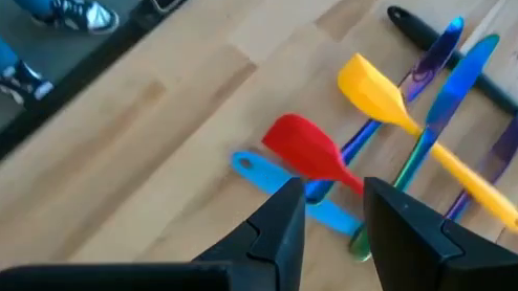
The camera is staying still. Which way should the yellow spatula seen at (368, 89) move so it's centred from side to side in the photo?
Left

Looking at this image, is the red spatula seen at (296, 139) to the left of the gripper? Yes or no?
Yes

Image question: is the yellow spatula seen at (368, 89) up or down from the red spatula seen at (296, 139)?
Up

